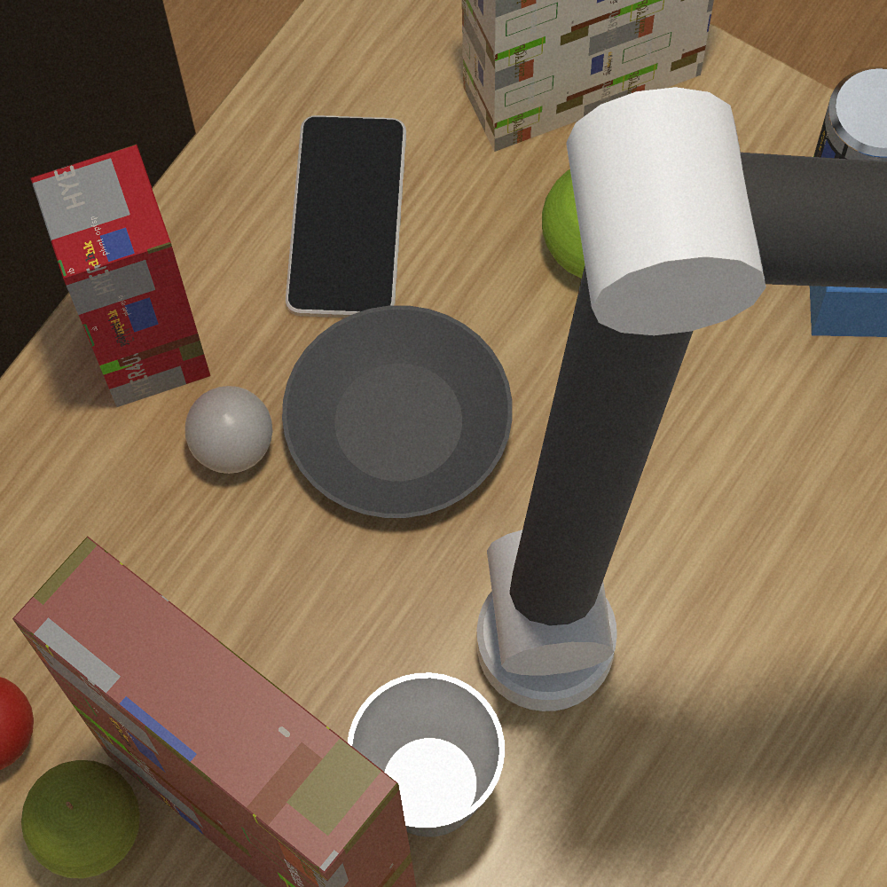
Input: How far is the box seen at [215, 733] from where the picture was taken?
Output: 3.4 feet
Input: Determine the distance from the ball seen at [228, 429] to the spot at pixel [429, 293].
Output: 0.6 feet
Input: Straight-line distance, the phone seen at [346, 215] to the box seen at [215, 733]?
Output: 1.7 feet
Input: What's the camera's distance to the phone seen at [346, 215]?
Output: 4.8 feet
